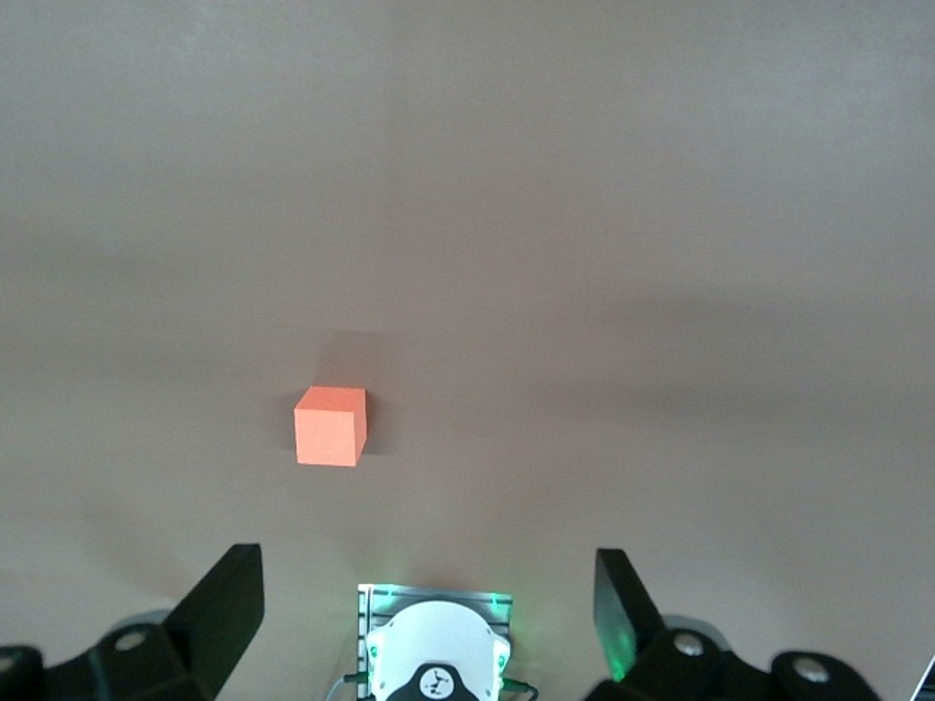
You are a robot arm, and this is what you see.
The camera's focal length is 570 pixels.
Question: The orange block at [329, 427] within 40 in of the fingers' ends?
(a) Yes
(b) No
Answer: (a)

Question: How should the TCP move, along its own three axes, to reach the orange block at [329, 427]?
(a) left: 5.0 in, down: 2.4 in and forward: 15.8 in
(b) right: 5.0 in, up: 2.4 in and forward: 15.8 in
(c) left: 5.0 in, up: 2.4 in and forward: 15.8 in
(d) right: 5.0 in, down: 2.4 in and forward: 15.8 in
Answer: (a)

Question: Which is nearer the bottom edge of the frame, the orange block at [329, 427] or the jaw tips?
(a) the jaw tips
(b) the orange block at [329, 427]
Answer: (a)

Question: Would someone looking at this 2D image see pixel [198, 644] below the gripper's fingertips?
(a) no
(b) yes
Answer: (b)

